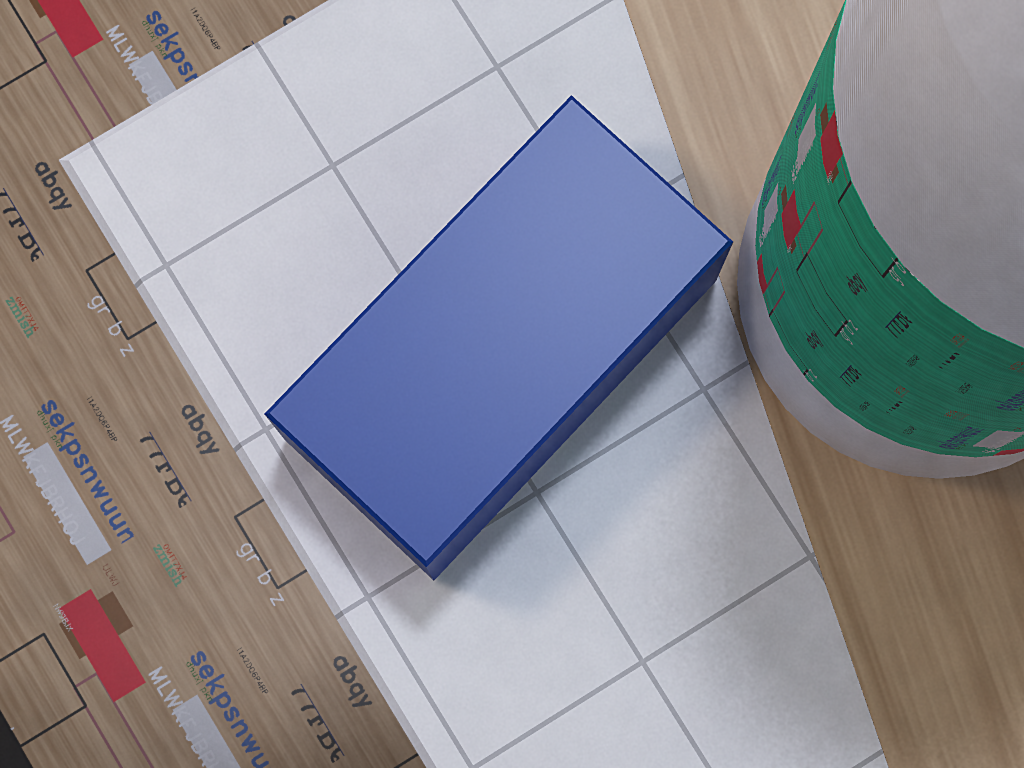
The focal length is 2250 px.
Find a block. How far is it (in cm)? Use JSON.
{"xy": [501, 337], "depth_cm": 45.9}
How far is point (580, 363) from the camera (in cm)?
45.8
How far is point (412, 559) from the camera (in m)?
0.486
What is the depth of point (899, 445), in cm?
46.1
